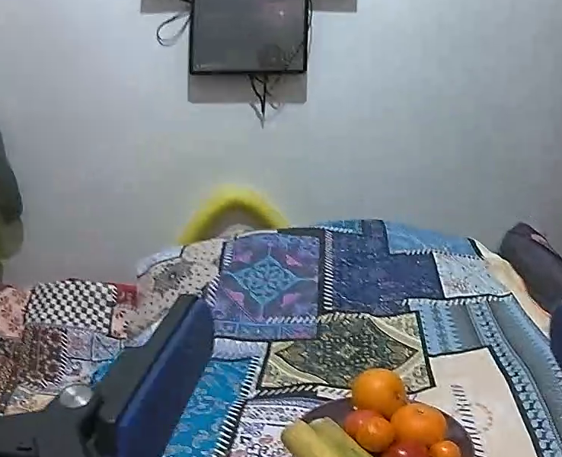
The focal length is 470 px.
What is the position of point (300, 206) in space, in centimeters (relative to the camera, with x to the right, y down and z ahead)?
(7.0, -7.9, 170.3)

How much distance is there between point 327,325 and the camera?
2.394ft

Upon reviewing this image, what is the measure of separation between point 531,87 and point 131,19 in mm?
1551

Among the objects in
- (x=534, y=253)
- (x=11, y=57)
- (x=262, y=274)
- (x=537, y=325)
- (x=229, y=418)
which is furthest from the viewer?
(x=534, y=253)

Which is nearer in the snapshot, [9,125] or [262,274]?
[262,274]

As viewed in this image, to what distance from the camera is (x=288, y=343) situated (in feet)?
2.328

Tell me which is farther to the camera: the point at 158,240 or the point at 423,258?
the point at 158,240

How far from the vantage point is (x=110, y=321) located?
102.7 centimetres

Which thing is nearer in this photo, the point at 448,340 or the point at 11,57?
the point at 448,340

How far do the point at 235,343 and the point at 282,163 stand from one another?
1018mm

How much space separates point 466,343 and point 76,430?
660 millimetres

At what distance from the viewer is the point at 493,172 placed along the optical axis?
1.712 m

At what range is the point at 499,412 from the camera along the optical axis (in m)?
0.487

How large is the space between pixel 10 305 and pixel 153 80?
35.00 inches

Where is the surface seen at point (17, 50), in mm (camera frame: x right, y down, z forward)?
(-1019, -600, 1454)

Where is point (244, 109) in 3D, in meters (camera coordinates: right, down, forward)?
(-0.132, -0.405, 1.580)

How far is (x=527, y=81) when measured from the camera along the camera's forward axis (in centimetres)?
159.5

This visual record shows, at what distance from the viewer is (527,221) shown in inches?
70.75

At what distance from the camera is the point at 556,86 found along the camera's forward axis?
1608mm

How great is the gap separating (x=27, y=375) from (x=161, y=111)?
3.331 feet

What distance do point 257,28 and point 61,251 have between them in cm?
110.6

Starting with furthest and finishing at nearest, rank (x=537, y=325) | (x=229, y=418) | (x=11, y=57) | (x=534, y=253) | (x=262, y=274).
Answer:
1. (x=534, y=253)
2. (x=11, y=57)
3. (x=262, y=274)
4. (x=537, y=325)
5. (x=229, y=418)

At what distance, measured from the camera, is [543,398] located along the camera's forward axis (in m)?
0.476
